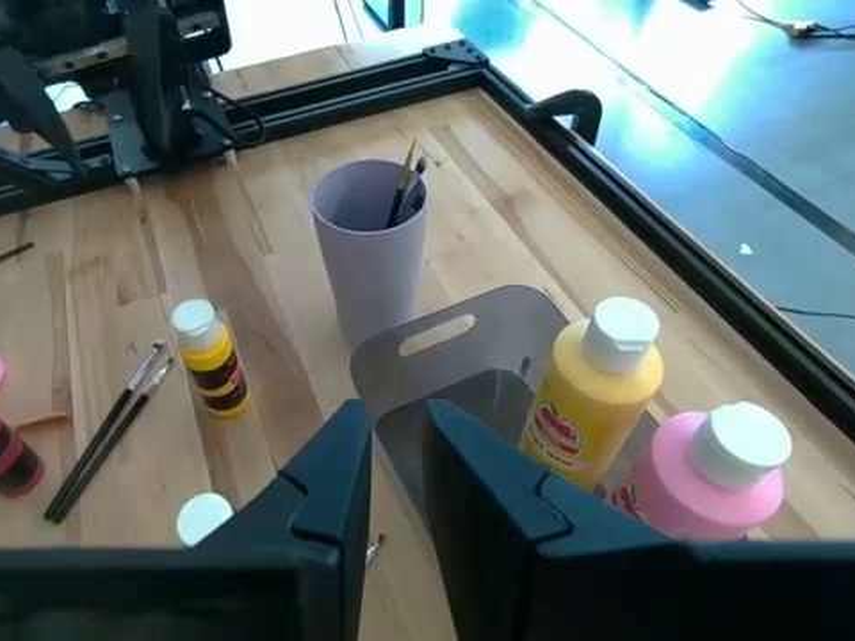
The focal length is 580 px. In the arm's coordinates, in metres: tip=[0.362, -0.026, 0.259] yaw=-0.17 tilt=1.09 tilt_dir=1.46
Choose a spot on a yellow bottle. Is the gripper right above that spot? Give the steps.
Yellow bottle: at (599, 385)
Where the gripper would land: below the picture
Gap right in the picture: about 0.086 m
Gap up in the picture: about 0.089 m
Picture right, in the arm's axes = (cos(yaw), sin(yaw)) = (cos(-0.17), sin(-0.17)) = (0.986, -0.169)
Picture up, in the arm's axes = (-sin(yaw), cos(yaw)) = (0.169, 0.986)
Move = gap right * picture right + gap up * picture up = 0.086 * (0.986, -0.169) + 0.089 * (0.169, 0.986) = (0.100, 0.073) m
New position = tip + move = (0.362, -0.026) + (0.100, 0.073) = (0.462, 0.047) m
Distance to move = sqrt(0.100^2 + 0.073^2) = 0.124 m
Lined up (within 0.02 m)? 0.124 >= 0.02, so no
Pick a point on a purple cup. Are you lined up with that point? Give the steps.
Purple cup: at (374, 255)
Where the gripper would land: below the picture
Gap right in the picture: about -0.012 m
Gap up in the picture: about 0.209 m
Picture right, in the arm's axes = (cos(yaw), sin(yaw)) = (cos(-0.17), sin(-0.17)) = (0.986, -0.169)
Picture up, in the arm's axes = (-sin(yaw), cos(yaw)) = (0.169, 0.986)
Move = gap right * picture right + gap up * picture up = -0.012 * (0.986, -0.169) + 0.209 * (0.169, 0.986) = (0.023, 0.208) m
New position = tip + move = (0.362, -0.026) + (0.023, 0.208) = (0.385, 0.182) m
Distance to move = sqrt(0.023^2 + 0.208^2) = 0.209 m
Lined up (within 0.02 m)? 0.209 >= 0.02, so no
